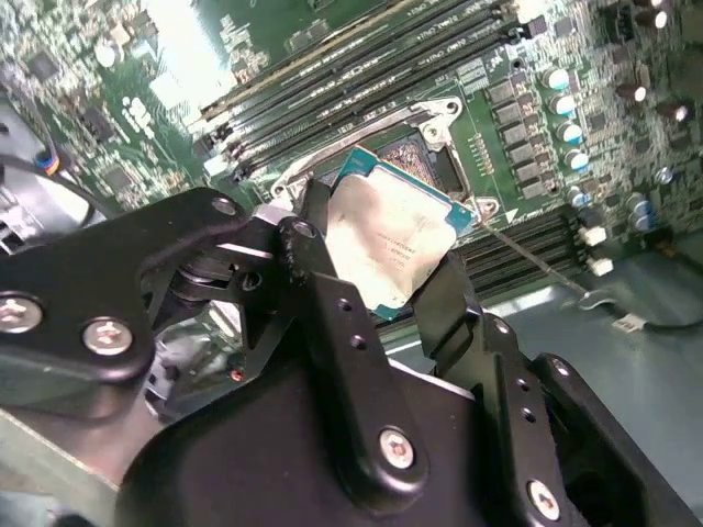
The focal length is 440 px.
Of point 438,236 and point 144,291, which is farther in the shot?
point 438,236

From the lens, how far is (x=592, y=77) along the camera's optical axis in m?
0.19

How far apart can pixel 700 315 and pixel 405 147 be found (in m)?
0.15

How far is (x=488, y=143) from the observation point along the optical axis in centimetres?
21.0

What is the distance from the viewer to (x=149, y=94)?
8.10 inches

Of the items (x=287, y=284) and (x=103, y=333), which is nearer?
(x=103, y=333)

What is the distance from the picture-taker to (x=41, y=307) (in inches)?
2.41

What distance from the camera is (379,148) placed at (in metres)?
0.21

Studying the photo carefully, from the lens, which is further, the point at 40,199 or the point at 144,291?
the point at 40,199

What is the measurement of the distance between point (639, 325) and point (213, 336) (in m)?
0.24

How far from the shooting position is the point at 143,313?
0.07 meters

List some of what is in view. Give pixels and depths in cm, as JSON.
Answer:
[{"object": "cpu", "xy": [395, 226], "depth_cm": 14.4}]

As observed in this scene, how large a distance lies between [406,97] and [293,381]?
163 millimetres

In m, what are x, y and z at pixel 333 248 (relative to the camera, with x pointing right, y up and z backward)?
(-0.006, 0.004, -0.149)

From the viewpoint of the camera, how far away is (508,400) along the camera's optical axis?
0.09 metres

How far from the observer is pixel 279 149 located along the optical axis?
0.21 m

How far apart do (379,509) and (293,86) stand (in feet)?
0.60

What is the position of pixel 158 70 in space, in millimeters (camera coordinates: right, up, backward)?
(-88, 88, -200)
